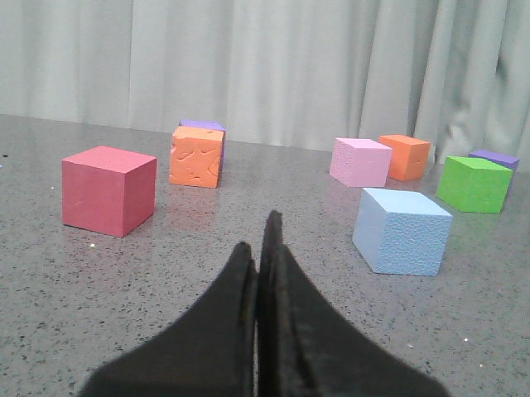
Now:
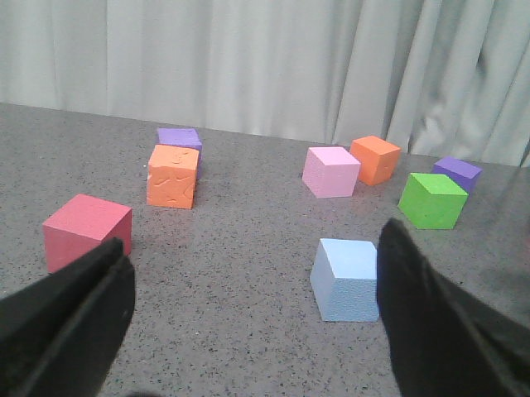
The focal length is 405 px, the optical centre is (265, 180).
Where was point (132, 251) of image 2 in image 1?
[154, 213]
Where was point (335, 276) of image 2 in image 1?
[387, 211]
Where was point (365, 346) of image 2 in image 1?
[429, 294]
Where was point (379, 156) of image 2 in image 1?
[410, 147]
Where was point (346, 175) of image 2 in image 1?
[378, 161]
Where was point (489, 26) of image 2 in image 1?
[504, 31]
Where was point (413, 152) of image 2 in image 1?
[440, 162]
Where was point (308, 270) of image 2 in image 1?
[349, 235]
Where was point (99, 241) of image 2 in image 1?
[124, 174]
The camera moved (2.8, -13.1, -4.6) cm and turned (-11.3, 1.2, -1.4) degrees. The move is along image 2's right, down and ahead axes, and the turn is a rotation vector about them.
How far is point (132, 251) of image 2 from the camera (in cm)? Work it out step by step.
In image 1: (154, 213)
Lens distortion: small
With the camera's turn undone = (154, 213) rotated by (11.3, -1.2, 1.4) degrees = (145, 130)
Shift in y = 130 - 251 = -121 px
Pixels from centre = 130 - 180 = -50 px
Depth = (focal length × move down - pixels from centre × move ahead) / shift = (405 × (-13.1) - (-50) × (-4.6)) / (-121) = (-5305.5 - 230) / (-121) = -5535.5 / (-121) = 45.7 cm
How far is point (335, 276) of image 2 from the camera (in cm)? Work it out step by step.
In image 1: (387, 211)
Lens distortion: small
With the camera's turn undone = (387, 211) rotated by (11.3, -1.2, 1.4) degrees = (378, 134)
Shift in y = 134 - 276 = -142 px
Pixels from centre = 134 - 180 = -46 px
Depth = (focal length × move down - pixels from centre × move ahead) / shift = (405 × (-13.1) - (-46) × (-4.6)) / (-142) = (-5305.5 - 211.6) / (-142) = -5517.1 / (-142) = 38.9 cm
